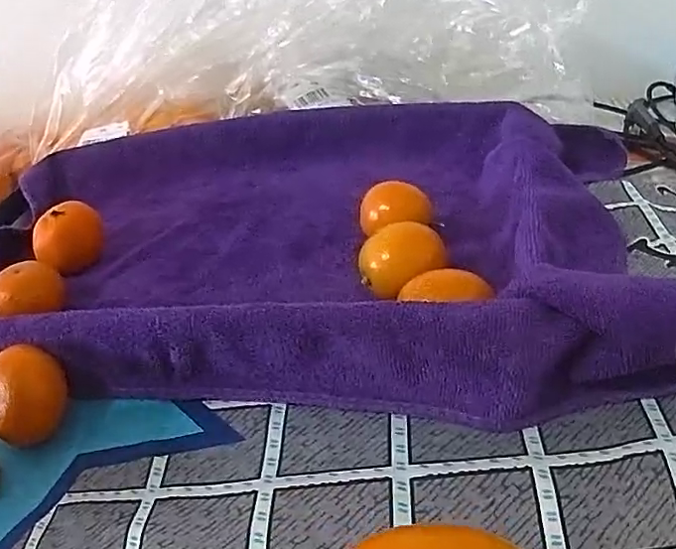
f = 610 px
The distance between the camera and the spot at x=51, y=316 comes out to 23 centimeters.
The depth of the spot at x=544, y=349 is 18 centimeters.
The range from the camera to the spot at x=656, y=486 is 15 centimeters.
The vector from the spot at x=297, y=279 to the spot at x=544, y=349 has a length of 13 centimeters.
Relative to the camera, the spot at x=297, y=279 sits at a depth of 27 centimeters.
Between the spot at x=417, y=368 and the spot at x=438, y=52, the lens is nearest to the spot at x=417, y=368.
